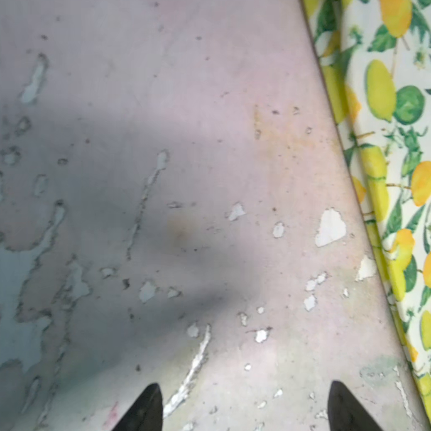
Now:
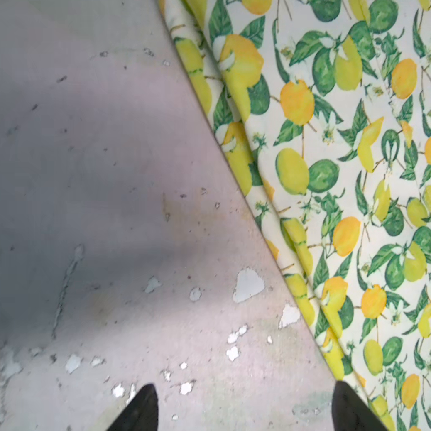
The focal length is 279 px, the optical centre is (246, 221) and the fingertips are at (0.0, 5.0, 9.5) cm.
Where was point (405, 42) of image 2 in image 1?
out of view
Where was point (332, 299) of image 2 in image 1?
[400, 255]
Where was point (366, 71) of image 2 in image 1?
out of view
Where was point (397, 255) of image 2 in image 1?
out of view
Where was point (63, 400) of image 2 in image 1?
[134, 334]
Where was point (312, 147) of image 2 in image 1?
[403, 68]
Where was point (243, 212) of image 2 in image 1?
[333, 143]
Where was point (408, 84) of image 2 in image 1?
out of view
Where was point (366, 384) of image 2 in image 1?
[418, 358]
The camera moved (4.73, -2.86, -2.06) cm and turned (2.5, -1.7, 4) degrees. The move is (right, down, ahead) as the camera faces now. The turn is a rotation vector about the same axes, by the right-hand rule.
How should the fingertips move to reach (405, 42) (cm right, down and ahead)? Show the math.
Same point in image 1: out of view, so can't triangulate
Depth by eye: about 17.7 cm
Right of the camera: about 10.1 cm
Down from the camera: about -10.7 cm
From the fingertips = (right, down, depth) - fingertips = (10.1, -10.7, 17.7) - (0.0, 5.0, 9.5) = (10.1, -15.7, 8.2) cm
Between the fingers? no
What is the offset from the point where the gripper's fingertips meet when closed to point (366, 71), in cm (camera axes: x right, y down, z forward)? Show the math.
Same point in image 1: out of view, so can't triangulate
Depth by eye: about 16.9 cm
Right of the camera: about 7.3 cm
Down from the camera: about -8.6 cm
From the fingertips = (right, down, depth) - fingertips = (7.3, -8.6, 16.9) - (0.0, 5.0, 9.5) = (7.3, -13.6, 7.4) cm
Between the fingers? no
